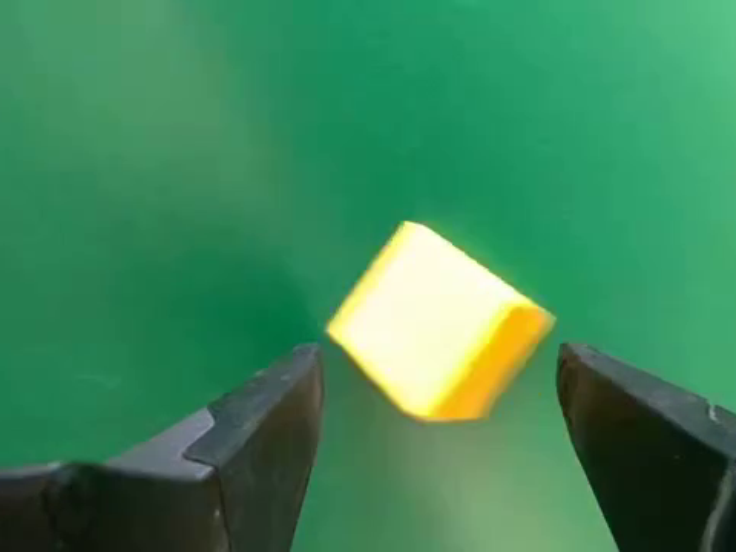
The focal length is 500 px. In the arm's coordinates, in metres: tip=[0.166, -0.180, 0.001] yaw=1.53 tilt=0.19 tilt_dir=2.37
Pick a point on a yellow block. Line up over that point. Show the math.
Yellow block: pixel (436, 321)
Where the gripper would land: (450, 364)
Offset right in the image ≈ -0.004 m
Offset up in the image ≈ 0.012 m
Image right, in the arm's axes = (cos(yaw), sin(yaw)) = (cos(1.53), sin(1.53)) = (0.041, 0.999)
Image up, in the arm's axes = (-sin(yaw), cos(yaw)) = (-0.999, 0.041)
Move = offset right * image right + offset up * image up = -0.004 * (0.041, 0.999) + 0.012 * (-0.999, 0.041) = (-0.012, -0.004) m
Target = tip + move = (0.166, -0.180) + (-0.012, -0.004) = (0.154, -0.184) m
Length of the move = sqrt((-0.012)^2 + (-0.004)^2) = 0.013 m
Lined up already (within 0.02 m)? 0.013 < 0.02, so yes
